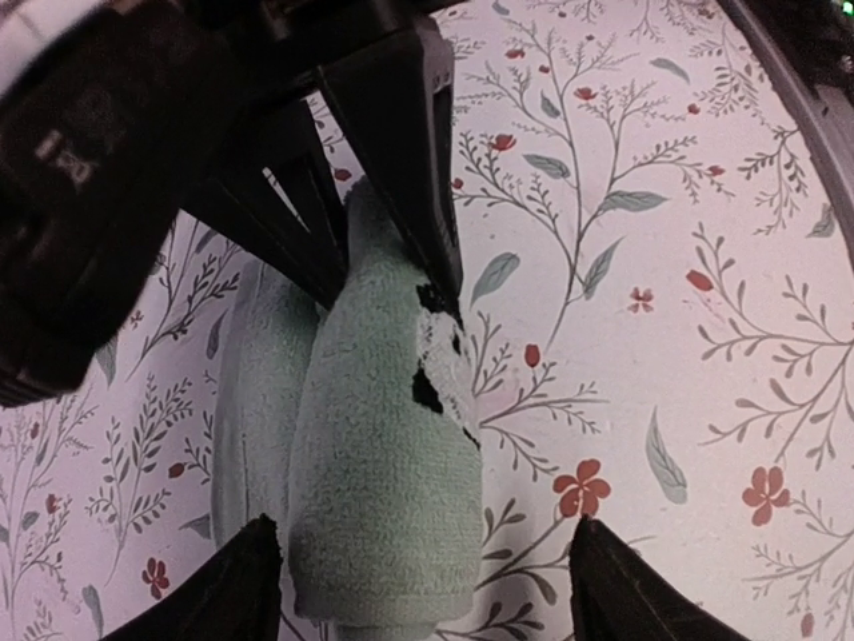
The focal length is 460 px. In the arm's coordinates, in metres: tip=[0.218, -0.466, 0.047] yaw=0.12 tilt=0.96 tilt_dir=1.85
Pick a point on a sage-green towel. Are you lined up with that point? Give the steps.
Sage-green towel: at (379, 453)
Spot straight below the gripper: (424, 544)
Error right in the image ≈ -0.007 m
Error up in the image ≈ 0.020 m
Image right, in the arm's axes = (cos(yaw), sin(yaw)) = (cos(0.12), sin(0.12)) = (0.993, 0.120)
Image up, in the arm's axes = (-sin(yaw), cos(yaw)) = (-0.120, 0.993)
Move = error right * image right + error up * image up = -0.007 * (0.993, 0.120) + 0.020 * (-0.120, 0.993) = (-0.009, 0.019) m
Target = tip + move = (0.218, -0.466) + (-0.009, 0.019) = (0.209, -0.447) m
Distance to move = sqrt((-0.009)^2 + 0.019^2) = 0.021 m
Lined up (within 0.02 m)? 0.021 >= 0.02, so no
